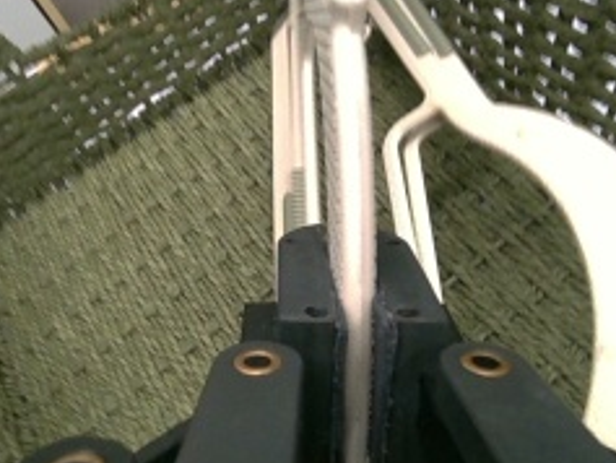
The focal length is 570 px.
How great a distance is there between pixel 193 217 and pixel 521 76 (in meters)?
0.157

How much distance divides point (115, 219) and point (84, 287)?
0.125ft

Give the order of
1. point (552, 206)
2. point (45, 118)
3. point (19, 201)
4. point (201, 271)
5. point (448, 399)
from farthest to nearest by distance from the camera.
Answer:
point (19, 201) → point (45, 118) → point (201, 271) → point (552, 206) → point (448, 399)

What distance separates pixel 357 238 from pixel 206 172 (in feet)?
0.678

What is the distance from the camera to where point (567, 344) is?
0.662 feet

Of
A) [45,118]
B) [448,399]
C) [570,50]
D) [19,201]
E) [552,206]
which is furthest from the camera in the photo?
[19,201]

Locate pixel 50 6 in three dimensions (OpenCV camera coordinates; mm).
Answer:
(-605, -528, 1301)

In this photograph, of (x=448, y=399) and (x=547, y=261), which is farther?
(x=547, y=261)

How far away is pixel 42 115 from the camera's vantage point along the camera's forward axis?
279 mm

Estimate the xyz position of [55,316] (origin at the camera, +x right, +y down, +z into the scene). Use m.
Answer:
(-0.119, 0.040, 0.259)

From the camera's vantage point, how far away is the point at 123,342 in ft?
0.798

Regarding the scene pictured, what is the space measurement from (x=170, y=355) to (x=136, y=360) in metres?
0.016

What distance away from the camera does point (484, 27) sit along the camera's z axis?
0.778ft

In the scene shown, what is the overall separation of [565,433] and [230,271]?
200 millimetres

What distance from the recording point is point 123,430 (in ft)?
0.725

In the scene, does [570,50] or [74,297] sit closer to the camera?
[570,50]

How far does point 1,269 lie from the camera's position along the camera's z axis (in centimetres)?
28.3

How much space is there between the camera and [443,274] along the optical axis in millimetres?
226

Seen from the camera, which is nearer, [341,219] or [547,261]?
[341,219]

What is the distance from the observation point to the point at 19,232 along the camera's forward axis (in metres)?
0.292

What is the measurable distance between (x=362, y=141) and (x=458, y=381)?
37 millimetres

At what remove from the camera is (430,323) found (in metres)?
0.080

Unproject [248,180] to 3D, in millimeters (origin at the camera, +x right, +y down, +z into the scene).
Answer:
(-29, -25, 274)
